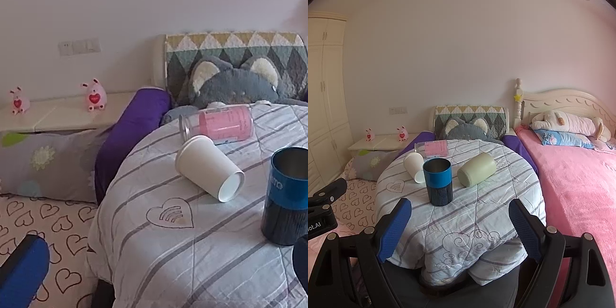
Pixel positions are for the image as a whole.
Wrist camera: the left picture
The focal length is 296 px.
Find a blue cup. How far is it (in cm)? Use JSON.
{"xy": [293, 201], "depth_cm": 30.3}
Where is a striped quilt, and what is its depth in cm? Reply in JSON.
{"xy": [223, 268], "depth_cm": 32.6}
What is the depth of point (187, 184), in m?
0.474
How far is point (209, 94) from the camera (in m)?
1.195
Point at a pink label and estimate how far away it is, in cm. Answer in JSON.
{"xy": [219, 123], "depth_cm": 54.3}
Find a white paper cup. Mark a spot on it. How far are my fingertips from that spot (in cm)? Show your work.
Where the fingertips would meet: at (168, 229), depth ~ 13.1 cm
White paper cup: at (208, 168), depth ~ 42.4 cm
Ahead = object depth - fingertip depth = 42.4 - 13.1 = 29.3 cm
Right of the fingertips ~ 5.7 cm
Down from the fingertips ~ -1.1 cm
Distance = sqrt(ahead**2 + right**2 + down**2) = sqrt(29.3**2 + 5.7**2 + (-1.1)**2) = 29.9 cm
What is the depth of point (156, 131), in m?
0.653
